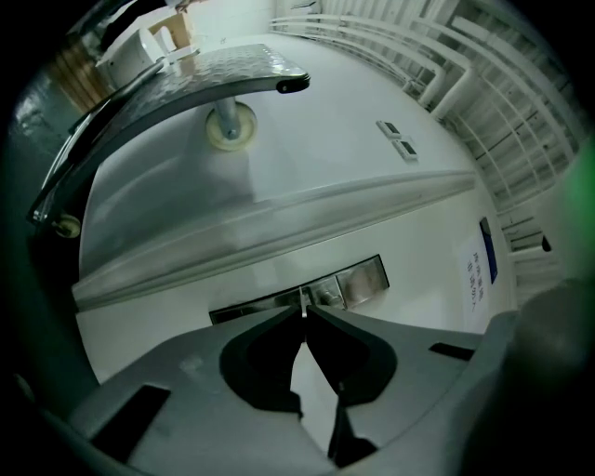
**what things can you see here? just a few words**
a gripper, a white panel, a shiny metal plate, a curved metallic piece, white pipes

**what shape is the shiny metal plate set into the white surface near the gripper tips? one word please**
rectangular

**How far is the spot seen at 365,280 from where the picture was taken?**
22.8 cm

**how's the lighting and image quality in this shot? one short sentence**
it's dim and a bit soft, with fisheye distortion and dark corners.

